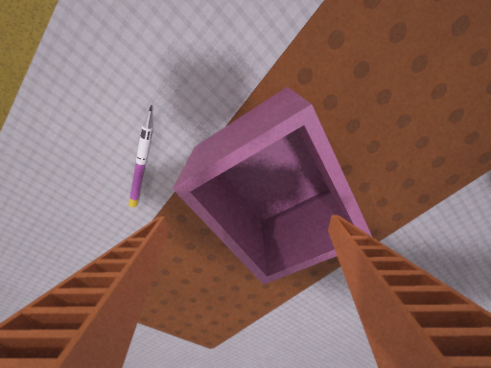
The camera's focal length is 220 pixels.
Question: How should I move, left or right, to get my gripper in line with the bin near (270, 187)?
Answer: right

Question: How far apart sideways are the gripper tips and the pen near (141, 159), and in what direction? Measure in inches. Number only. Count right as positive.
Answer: -3.5

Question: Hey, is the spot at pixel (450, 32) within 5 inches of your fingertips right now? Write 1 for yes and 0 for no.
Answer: 0

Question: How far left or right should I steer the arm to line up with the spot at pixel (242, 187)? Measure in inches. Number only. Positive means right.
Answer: -0.2

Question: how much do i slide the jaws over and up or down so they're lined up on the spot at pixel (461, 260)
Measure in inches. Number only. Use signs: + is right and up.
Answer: +10.3, -5.6

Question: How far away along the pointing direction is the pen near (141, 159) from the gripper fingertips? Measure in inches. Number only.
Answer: 3.4

